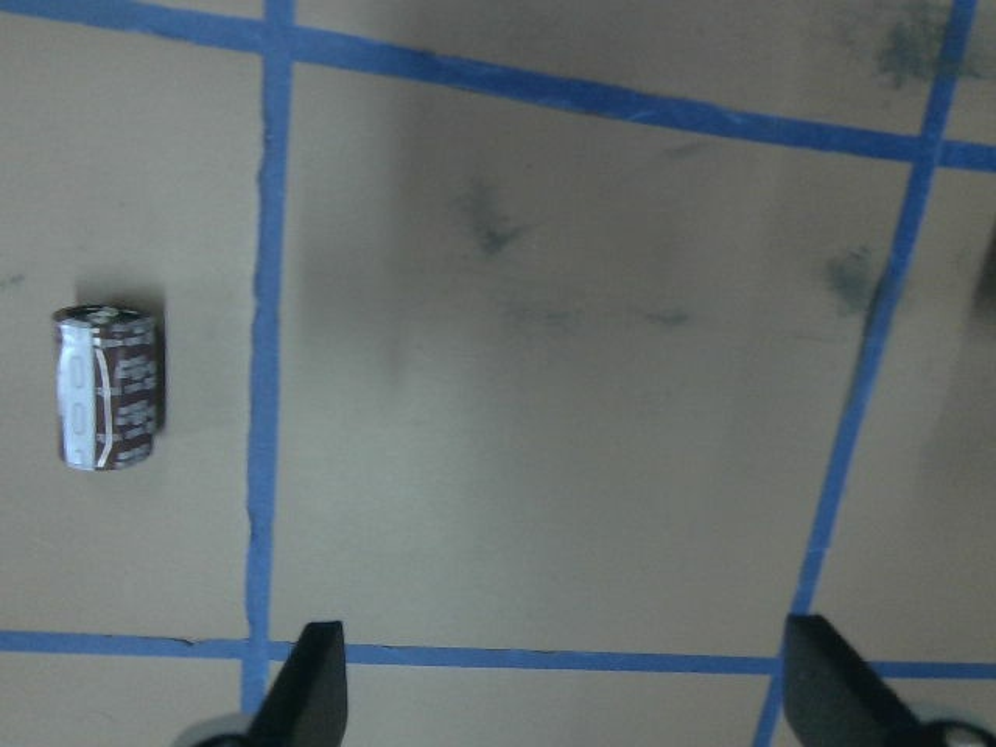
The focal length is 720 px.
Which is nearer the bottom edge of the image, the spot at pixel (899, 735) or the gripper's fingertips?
the spot at pixel (899, 735)
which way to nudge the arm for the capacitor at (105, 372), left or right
left
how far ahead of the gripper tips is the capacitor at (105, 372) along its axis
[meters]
0.08
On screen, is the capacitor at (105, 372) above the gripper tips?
yes
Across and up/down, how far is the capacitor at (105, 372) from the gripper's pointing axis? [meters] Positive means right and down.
[-0.14, -0.05]
